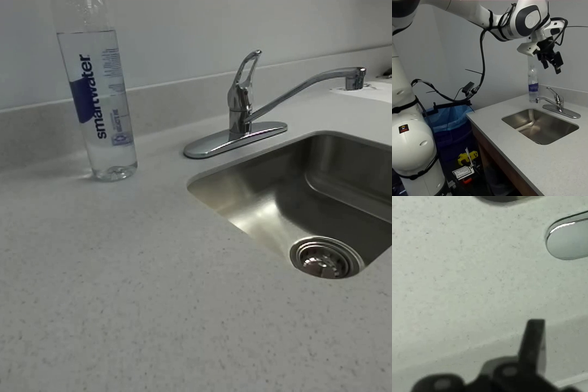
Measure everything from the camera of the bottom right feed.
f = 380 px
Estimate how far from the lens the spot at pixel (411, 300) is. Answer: about 52.9 centimetres
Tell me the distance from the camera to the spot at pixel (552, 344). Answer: about 54.1 centimetres
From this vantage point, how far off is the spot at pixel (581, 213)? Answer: about 44.0 centimetres
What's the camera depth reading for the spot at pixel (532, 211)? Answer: about 44.0 centimetres
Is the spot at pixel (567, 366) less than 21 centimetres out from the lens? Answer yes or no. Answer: no
